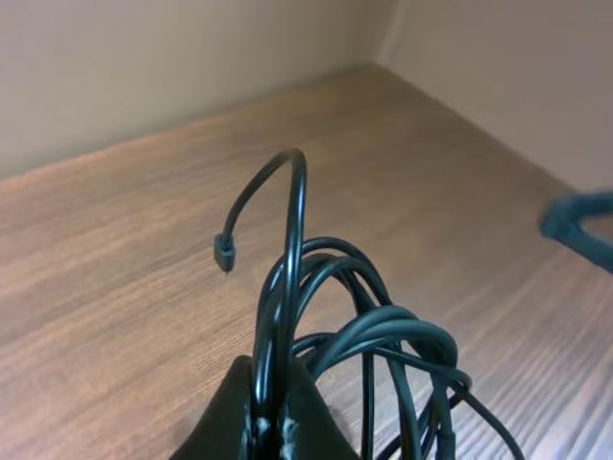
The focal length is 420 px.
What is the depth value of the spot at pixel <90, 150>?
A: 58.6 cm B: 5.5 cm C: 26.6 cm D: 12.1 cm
A
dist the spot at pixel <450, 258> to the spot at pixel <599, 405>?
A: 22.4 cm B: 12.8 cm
A
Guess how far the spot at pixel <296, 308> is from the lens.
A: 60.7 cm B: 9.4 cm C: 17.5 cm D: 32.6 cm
B
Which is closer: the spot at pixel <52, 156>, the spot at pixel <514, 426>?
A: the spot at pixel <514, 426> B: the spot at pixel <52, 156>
A
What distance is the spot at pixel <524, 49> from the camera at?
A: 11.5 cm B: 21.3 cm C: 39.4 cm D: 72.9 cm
D
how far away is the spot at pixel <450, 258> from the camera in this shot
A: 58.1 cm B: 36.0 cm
A
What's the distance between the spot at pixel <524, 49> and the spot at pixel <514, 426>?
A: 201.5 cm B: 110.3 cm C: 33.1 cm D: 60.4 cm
D
